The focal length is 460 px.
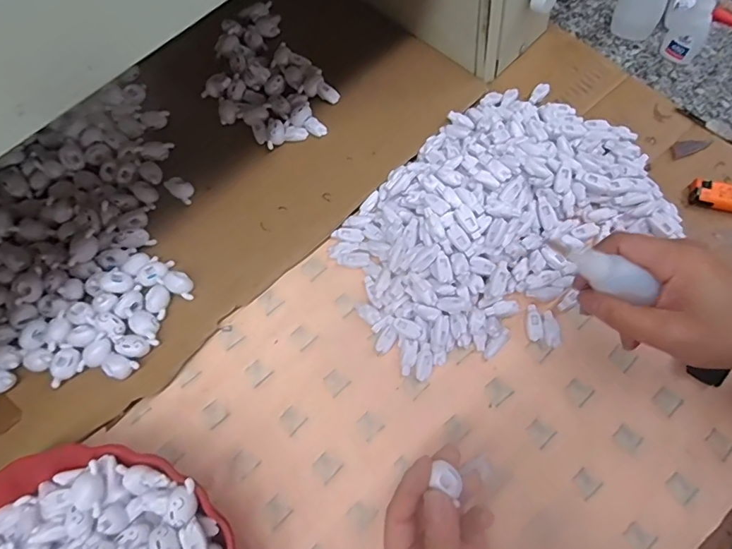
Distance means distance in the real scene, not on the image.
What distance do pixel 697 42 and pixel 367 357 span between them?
0.43 metres

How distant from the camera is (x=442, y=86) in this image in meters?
0.44

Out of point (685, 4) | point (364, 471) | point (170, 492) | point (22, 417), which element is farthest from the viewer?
point (685, 4)

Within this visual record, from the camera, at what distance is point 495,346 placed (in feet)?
1.15

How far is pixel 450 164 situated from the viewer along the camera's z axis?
37.8 cm

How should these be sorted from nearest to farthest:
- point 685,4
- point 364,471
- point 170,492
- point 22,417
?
point 170,492
point 364,471
point 22,417
point 685,4

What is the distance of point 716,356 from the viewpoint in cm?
23.8

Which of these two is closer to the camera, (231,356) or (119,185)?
(231,356)

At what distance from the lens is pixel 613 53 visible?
0.45m

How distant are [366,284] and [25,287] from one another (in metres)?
0.27

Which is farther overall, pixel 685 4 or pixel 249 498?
pixel 685 4

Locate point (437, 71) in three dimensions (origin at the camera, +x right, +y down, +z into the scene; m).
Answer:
(0.072, -0.202, 0.450)

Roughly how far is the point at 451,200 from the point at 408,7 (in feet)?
0.74

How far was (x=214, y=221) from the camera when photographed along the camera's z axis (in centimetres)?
42.2

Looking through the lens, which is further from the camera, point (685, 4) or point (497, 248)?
point (685, 4)

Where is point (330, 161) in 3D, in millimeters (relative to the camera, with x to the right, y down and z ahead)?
(-31, -104, 425)

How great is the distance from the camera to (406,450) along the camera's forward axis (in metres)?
0.34

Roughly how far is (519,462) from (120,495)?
27.4cm

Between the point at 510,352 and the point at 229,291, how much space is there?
0.774ft

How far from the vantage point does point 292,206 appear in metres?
0.41

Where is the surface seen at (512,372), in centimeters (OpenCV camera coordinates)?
(11.4, 7.6, 34.4)

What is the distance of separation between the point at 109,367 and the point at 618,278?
0.37 m

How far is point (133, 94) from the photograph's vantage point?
47.8 centimetres
